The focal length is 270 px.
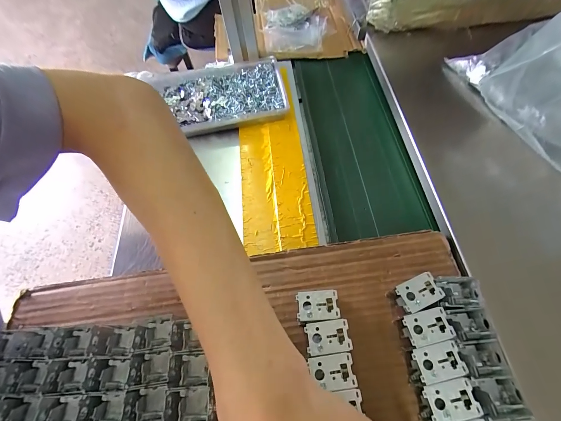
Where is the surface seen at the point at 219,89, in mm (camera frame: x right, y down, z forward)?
(-89, -175, 397)

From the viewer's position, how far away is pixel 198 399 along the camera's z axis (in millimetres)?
208

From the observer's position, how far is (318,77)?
0.46 metres

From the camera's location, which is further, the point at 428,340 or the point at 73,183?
the point at 73,183

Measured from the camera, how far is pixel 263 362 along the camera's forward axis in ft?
0.54

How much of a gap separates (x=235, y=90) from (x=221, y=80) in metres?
0.03

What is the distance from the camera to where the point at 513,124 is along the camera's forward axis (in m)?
0.26

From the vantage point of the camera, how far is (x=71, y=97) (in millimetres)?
195

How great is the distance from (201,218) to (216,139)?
0.21 meters

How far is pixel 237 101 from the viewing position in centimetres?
37.9

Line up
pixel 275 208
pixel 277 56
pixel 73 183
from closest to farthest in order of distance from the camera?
pixel 275 208 < pixel 277 56 < pixel 73 183

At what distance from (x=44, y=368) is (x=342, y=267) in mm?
262

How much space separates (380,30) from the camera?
39.6 centimetres

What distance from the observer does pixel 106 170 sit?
0.646 ft

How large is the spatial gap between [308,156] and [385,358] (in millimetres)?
238

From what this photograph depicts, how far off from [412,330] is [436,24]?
426 mm

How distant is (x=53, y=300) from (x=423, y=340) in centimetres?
32.7

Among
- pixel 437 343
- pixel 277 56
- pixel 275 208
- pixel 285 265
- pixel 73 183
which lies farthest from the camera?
pixel 73 183

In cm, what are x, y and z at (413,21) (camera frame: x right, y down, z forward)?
(19.0, -27.0, 38.2)

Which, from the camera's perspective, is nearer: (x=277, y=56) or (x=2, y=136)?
(x=2, y=136)

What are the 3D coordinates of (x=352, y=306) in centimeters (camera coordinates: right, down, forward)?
(6.4, 8.5, 24.4)

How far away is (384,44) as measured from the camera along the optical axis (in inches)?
16.96

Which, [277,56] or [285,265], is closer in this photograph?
[285,265]
